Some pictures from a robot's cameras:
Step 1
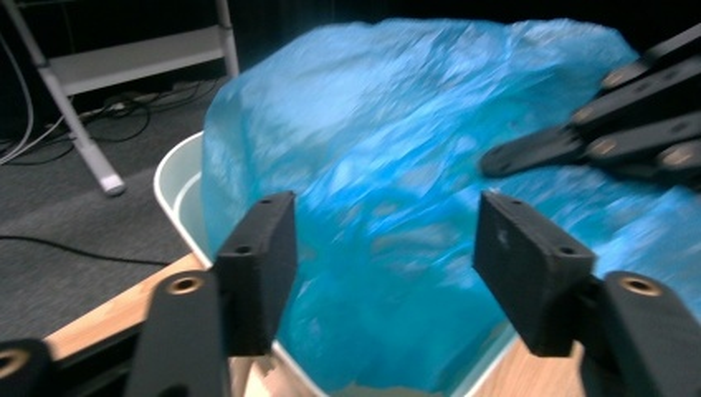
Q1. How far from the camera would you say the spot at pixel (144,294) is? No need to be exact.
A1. 44 centimetres

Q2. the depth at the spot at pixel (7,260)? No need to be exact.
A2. 115 centimetres

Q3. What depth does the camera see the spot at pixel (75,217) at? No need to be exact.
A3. 130 centimetres

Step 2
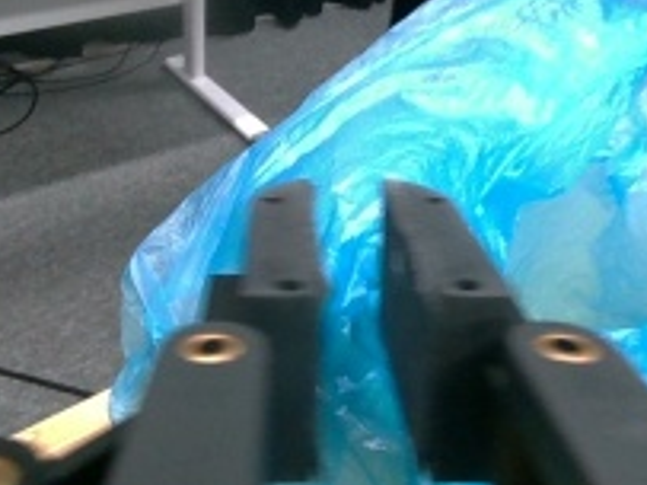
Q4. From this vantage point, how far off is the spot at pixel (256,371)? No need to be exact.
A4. 7 centimetres

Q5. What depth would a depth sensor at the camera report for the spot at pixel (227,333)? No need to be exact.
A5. 7 centimetres

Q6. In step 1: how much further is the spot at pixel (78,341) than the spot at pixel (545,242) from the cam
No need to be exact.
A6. 32 centimetres

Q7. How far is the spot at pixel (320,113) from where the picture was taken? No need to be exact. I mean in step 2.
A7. 18 centimetres

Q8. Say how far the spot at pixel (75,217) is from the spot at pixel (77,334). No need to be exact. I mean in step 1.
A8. 114 centimetres

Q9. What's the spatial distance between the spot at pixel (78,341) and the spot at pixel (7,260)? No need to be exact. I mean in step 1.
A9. 111 centimetres

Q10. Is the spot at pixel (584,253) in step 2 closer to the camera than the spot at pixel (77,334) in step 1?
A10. yes

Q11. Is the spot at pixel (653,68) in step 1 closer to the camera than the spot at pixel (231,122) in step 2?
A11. yes

